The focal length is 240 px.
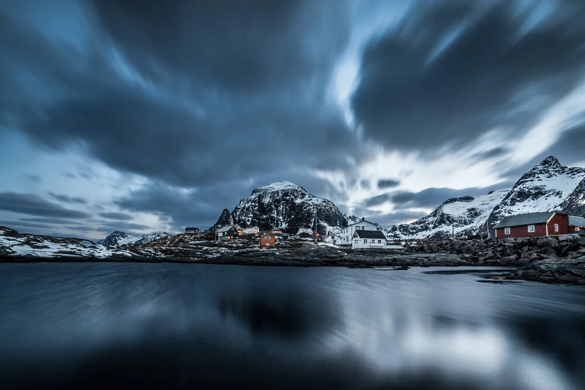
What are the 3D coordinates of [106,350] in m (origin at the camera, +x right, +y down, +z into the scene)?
(-4.88, 4.09, 6.31)

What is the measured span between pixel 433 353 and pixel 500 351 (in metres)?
1.98

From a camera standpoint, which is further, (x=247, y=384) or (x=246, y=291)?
(x=246, y=291)

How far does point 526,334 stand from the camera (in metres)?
8.20

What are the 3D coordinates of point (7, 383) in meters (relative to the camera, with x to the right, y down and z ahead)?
(-5.38, 3.56, 4.54)

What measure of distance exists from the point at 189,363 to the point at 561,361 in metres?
9.18

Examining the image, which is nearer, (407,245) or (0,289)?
(0,289)

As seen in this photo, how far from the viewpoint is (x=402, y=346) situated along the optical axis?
273 inches

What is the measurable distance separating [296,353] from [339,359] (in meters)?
1.11

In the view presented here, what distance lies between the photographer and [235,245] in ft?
243

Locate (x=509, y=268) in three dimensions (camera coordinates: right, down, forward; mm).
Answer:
(28921, 9836, 32031)

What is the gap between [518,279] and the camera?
2089 centimetres

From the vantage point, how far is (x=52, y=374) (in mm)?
4965

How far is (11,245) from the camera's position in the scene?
134ft

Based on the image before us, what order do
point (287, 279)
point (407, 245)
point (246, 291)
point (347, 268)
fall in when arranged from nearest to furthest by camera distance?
point (246, 291), point (287, 279), point (347, 268), point (407, 245)

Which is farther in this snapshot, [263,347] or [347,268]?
[347,268]

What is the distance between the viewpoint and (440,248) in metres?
55.7

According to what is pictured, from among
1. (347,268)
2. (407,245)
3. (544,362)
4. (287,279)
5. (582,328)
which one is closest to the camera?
(544,362)

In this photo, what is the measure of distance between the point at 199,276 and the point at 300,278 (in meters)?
10.5

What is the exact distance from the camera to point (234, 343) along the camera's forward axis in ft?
22.6

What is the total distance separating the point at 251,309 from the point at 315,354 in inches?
225

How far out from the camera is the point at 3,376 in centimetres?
484

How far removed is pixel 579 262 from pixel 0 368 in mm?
35588
